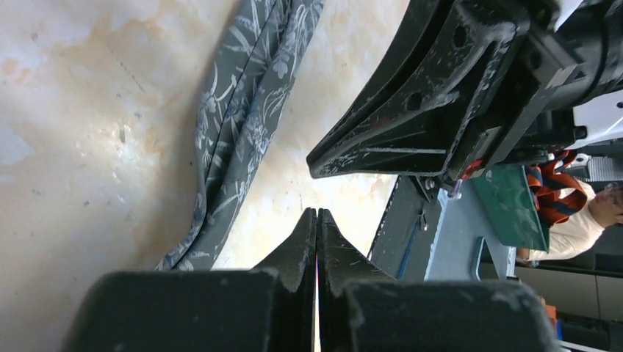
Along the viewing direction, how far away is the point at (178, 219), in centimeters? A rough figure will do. 17 cm
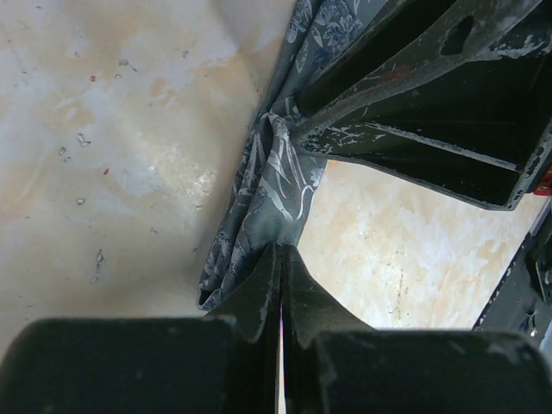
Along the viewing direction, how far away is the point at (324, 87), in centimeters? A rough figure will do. 14 cm
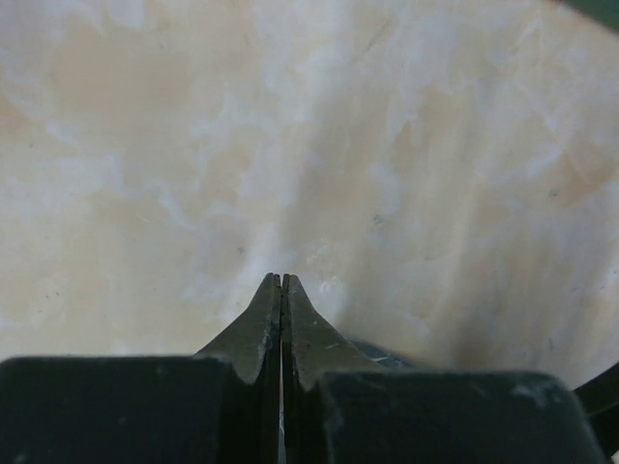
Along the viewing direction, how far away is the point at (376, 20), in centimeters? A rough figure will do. 18 cm
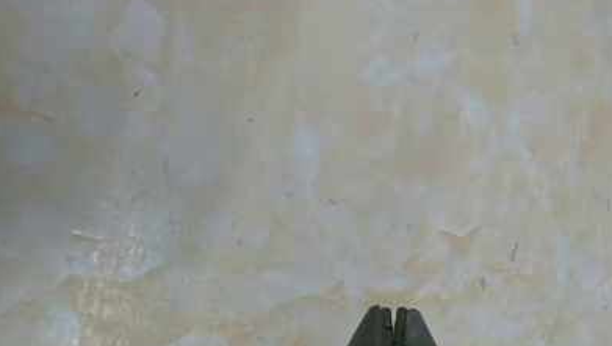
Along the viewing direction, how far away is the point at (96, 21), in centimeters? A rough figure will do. 19 cm
